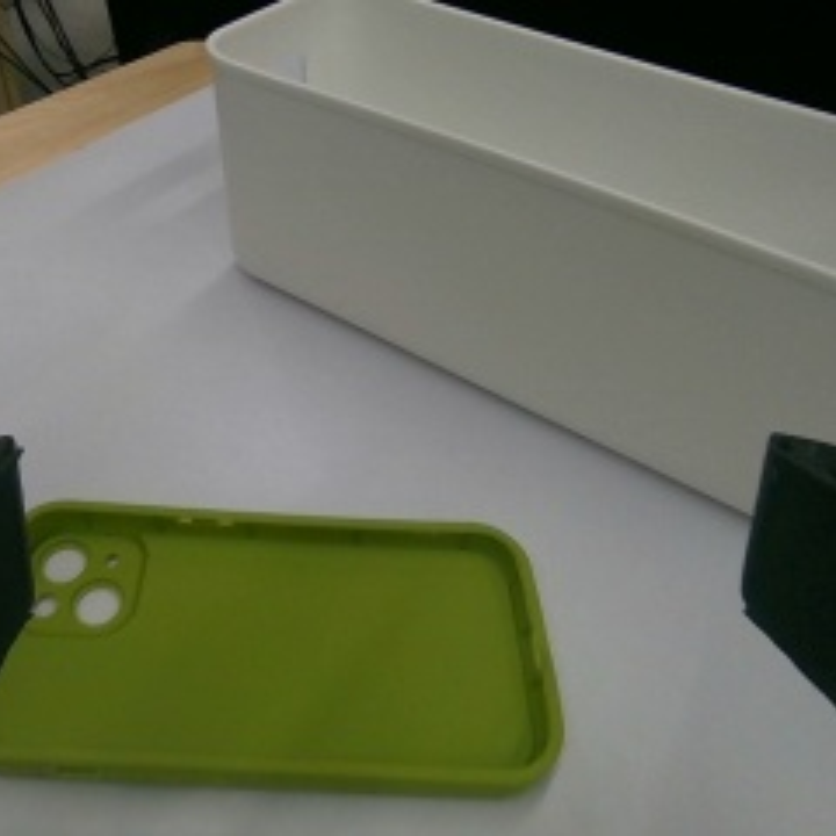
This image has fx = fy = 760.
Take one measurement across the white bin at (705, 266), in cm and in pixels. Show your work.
Actual size ~ 12.8 cm
Edges: (575, 429), (673, 73)
Apparent size = sqrt((673 - 575)**2 + (429 - 73)**2) = 369 px
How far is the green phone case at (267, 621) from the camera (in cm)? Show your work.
Actual size ~ 7.4 cm
Edges: (258, 782), (273, 518)
Apparent size = sqrt((273 - 258)**2 + (782 - 518)**2) = 264 px
Depth = focal length * actual size / apparent size = 760 * 7.4 / 264 = 21.3 cm
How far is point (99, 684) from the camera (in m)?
0.20
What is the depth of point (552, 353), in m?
0.25
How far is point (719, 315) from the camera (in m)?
0.20
